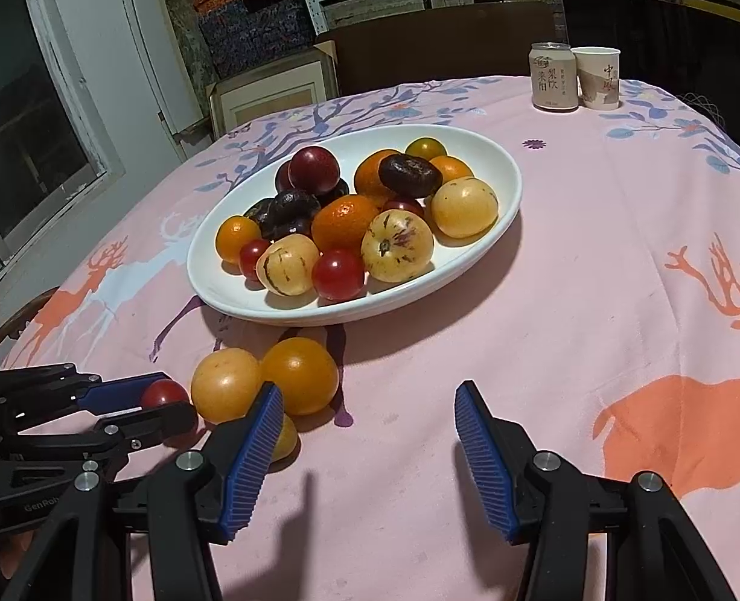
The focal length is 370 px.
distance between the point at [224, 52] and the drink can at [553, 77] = 162.7 centimeters
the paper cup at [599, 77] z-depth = 34.9 centimeters
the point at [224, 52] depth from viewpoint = 137.0 centimeters
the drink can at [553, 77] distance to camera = 36.6 centimeters
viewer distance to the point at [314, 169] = 26.0 centimeters
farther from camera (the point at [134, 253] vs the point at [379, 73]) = the point at [379, 73]
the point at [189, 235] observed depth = 37.0 centimeters
